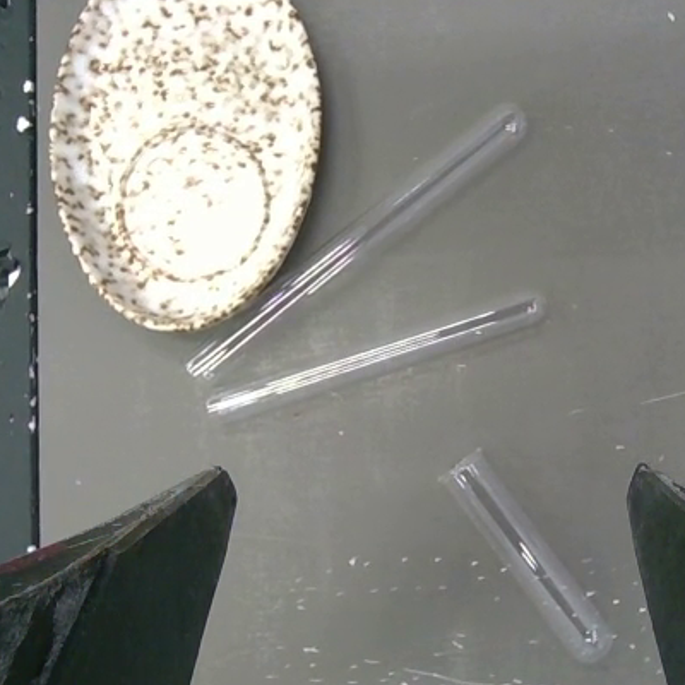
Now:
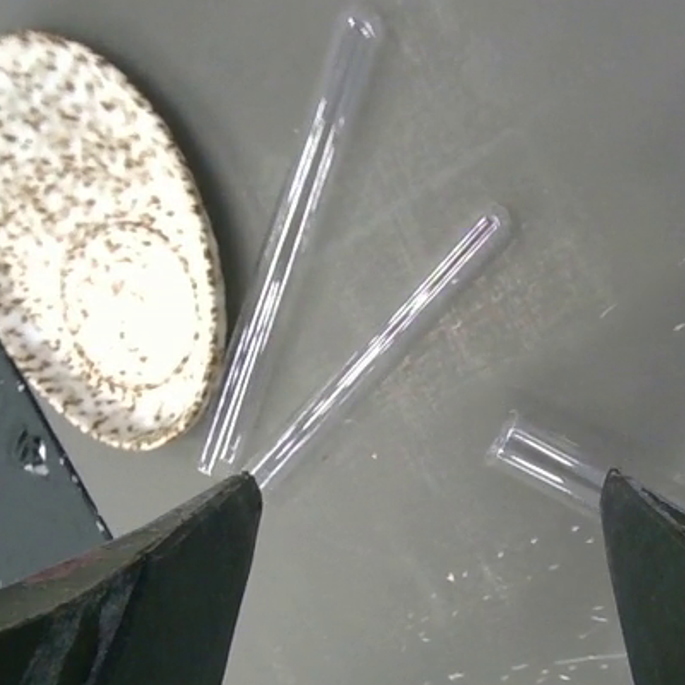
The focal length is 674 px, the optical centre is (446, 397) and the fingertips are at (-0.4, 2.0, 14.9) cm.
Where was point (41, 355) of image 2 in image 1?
[79, 196]
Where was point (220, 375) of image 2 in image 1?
[253, 301]
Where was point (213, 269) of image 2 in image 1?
[300, 217]
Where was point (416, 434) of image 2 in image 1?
[386, 432]
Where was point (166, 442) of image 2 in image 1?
[173, 330]
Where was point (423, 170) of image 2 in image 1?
[496, 243]
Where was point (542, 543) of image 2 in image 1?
[442, 564]
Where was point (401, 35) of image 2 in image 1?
[535, 147]
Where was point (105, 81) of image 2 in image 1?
[286, 29]
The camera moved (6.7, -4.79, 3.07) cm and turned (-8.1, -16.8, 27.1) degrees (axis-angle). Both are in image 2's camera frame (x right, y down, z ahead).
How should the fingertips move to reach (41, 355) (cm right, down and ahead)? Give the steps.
Same point in image 1: (79, 196)
Lens distortion: small
Without the rotation = (79, 196) rotated by (8.1, 16.8, -27.1) degrees = (227, 255)
Disparity in x = 227 - 41 = 186 px
Pixels from centre = 227 - 446 = -219 px
Depth = (focal length · move right - pixels from centre · move ahead) / disparity = (674 · 6.7 - (-219) · 3.07) / 186 = (4515.8 - (-672.33)) / 186 = 5188.13 / 186 = 27.9 cm
Right of the camera ≈ -17.0 cm
Down from the camera ≈ -1.8 cm
Offset = (right, down, depth) - fingertips = (-17.0, -1.8, 27.9) - (-0.4, 2.0, 14.9) = (-16.6, -3.8, 13.0) cm
Between the fingers? no
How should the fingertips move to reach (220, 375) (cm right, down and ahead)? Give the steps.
Same point in image 1: (253, 301)
Lens distortion: small
Without the rotation = (253, 301) rotated by (8.1, 16.8, -27.1) degrees = (403, 263)
Disparity in x = 403 - 220 = 183 px
Pixels from centre = 403 - 446 = -43 px
Depth = (focal length · move right - pixels from centre · move ahead) / disparity = (674 · 6.7 - (-43) · 3.07) / 183 = (4515.8 - (-132.01)) / 183 = 4647.81 / 183 = 25.4 cm
Right of the camera = (x - centre x) · depth / focal length = (220 - 446) · 25.4 / 674 = -8.5 cm
Down from the camera = (y - centre y) · depth / focal length = (375 - 397) · 25.4 / 674 = -0.8 cm
Offset = (right, down, depth) - fingertips = (-8.5, -0.8, 25.4) - (-0.4, 2.0, 14.9) = (-8.1, -2.8, 10.5) cm
Between the fingers? no
